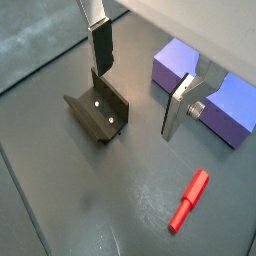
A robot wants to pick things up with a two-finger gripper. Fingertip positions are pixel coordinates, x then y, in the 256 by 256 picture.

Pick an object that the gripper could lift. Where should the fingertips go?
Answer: [[177, 189], [199, 213]]

